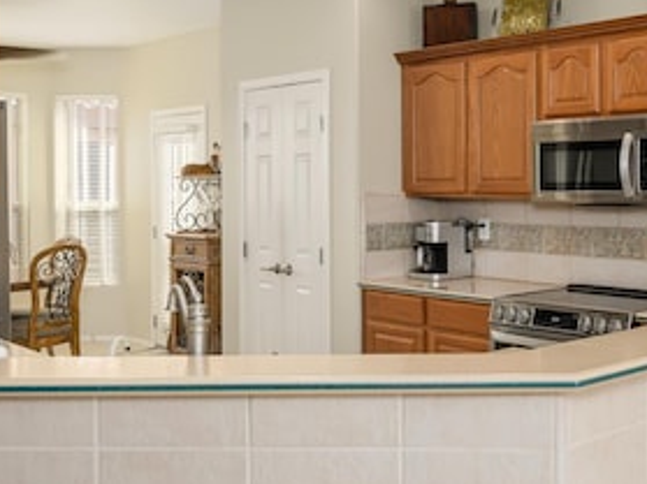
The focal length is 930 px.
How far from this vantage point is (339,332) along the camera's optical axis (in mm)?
5270

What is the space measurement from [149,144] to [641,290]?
5095mm

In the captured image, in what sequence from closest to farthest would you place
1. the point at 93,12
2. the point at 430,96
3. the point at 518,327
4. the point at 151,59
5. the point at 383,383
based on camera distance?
the point at 383,383 → the point at 518,327 → the point at 430,96 → the point at 93,12 → the point at 151,59

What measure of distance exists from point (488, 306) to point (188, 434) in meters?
2.76

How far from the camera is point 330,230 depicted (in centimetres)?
530

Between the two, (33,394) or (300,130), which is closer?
(33,394)

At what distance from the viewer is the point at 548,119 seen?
14.6 feet

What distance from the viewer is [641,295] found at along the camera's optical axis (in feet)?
14.1

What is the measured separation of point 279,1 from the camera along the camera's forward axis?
561cm

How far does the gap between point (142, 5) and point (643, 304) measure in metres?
4.24

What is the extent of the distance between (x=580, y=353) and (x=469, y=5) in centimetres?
341

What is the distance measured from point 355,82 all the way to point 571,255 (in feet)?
4.92

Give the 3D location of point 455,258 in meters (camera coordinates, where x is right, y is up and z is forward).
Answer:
(0.78, -0.09, 5.39)

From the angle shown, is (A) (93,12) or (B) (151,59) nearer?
(A) (93,12)

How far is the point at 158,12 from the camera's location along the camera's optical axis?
6.92 meters

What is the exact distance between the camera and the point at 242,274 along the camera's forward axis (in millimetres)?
5994

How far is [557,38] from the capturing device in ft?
14.3

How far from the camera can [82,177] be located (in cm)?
863

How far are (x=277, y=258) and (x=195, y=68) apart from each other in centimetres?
263

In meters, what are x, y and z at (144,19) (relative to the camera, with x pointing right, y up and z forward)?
(-1.34, 1.70, 7.20)

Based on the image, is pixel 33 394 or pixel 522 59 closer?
pixel 33 394

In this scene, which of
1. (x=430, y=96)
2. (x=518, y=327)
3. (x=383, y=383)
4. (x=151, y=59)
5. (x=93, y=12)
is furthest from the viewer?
(x=151, y=59)

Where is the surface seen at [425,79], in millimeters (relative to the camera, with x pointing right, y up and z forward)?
(571, 907, 5120)
